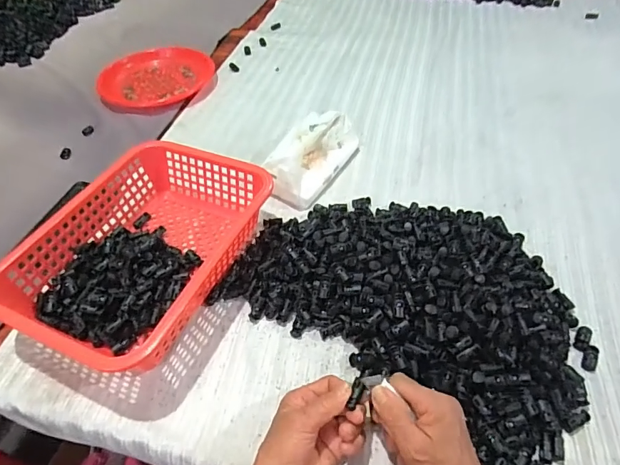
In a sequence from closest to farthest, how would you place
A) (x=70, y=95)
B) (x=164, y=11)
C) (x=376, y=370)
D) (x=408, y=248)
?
(x=376, y=370)
(x=408, y=248)
(x=70, y=95)
(x=164, y=11)

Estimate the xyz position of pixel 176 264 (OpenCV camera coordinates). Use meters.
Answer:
(-0.165, 0.040, 0.519)

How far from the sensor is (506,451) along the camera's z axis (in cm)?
38.5

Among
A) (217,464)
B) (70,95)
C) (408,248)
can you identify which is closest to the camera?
(217,464)

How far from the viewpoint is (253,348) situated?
0.461 metres

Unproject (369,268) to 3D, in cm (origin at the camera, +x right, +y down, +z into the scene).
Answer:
(6.7, 4.1, 47.8)

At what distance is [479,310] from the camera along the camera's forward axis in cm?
44.2

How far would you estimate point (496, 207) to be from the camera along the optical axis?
587mm

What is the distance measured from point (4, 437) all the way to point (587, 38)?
145.7 centimetres

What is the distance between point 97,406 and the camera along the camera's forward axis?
421 mm

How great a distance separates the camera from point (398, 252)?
1.621 ft

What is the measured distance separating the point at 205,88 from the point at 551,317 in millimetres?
694

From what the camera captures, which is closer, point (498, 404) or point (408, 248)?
point (498, 404)

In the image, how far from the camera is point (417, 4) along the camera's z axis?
41.54 inches

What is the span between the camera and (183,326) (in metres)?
0.466

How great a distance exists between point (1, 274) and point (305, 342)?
330 mm

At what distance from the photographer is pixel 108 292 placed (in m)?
0.483

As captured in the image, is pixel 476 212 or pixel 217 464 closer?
pixel 217 464

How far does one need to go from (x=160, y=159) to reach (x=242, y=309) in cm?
24.9

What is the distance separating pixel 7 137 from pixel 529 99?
35.75 inches

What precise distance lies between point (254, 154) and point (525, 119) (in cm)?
45.6

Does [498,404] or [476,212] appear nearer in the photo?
[498,404]

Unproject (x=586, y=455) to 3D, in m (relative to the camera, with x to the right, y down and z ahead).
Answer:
(0.256, 0.206, 0.396)
